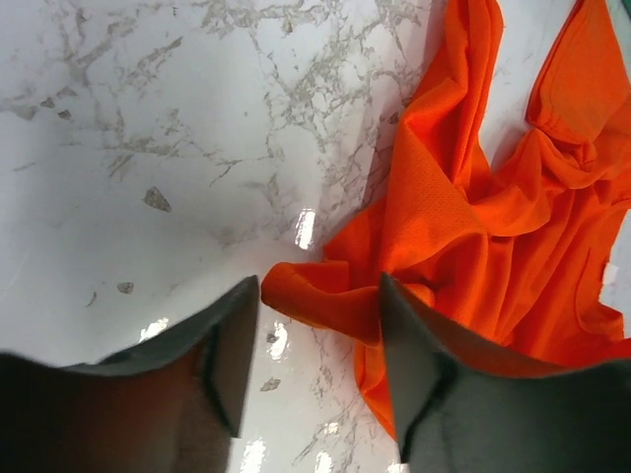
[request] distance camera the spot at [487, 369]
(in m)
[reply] around 0.065m
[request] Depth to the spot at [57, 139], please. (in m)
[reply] around 0.119m
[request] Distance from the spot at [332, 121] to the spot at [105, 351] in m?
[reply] around 0.134m
